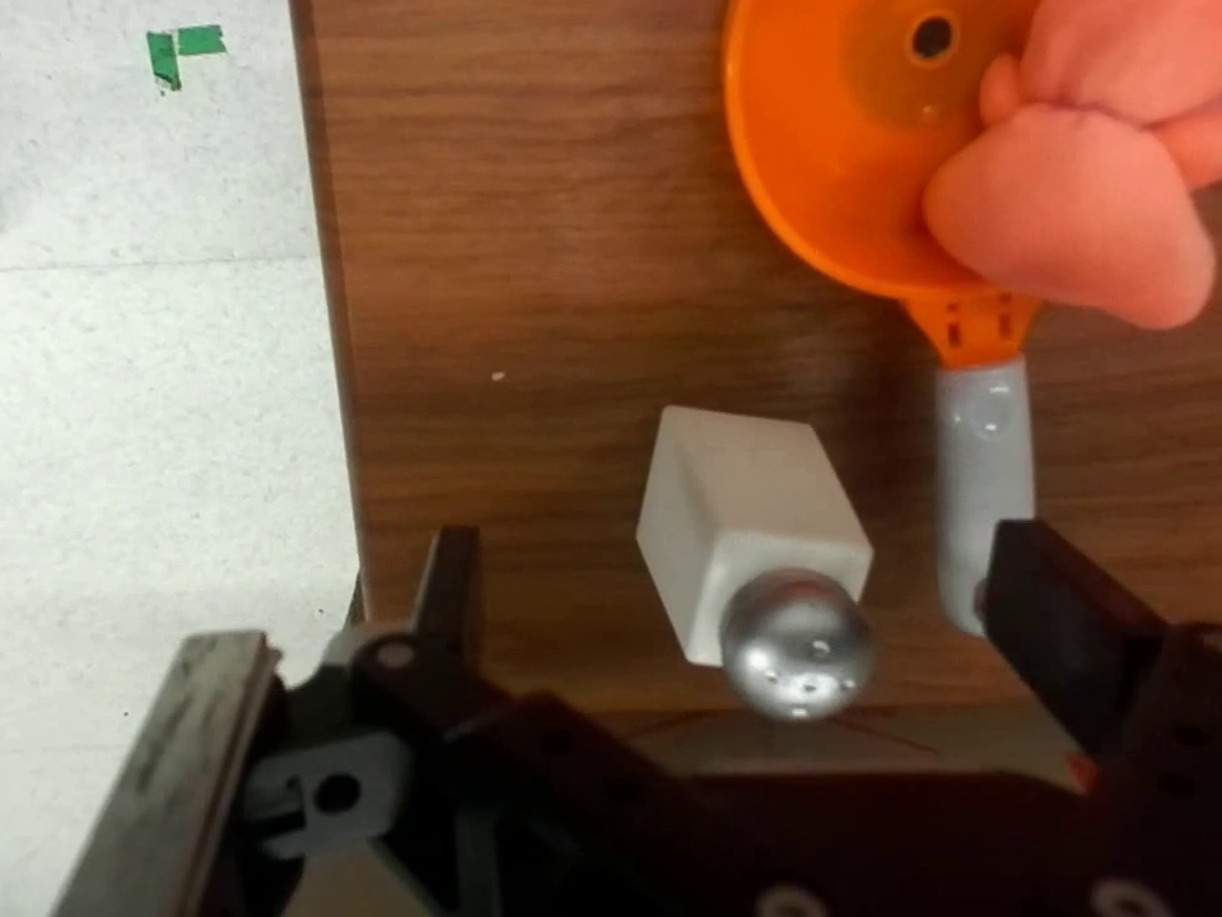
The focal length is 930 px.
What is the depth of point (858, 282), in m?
0.179
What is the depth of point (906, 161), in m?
0.190
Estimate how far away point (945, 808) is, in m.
0.091
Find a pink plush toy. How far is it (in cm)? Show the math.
Location: (1134, 110)
Edge pixels: (988, 68), (1210, 183)
Span in pixels = √((1210 - 988)² + (183 - 68)²) = 250 px
Actual span ≈ 4.3 cm
Distance = focal length · actual span / span in pixels = 930 · 4.3 / 250 = 16.0 cm
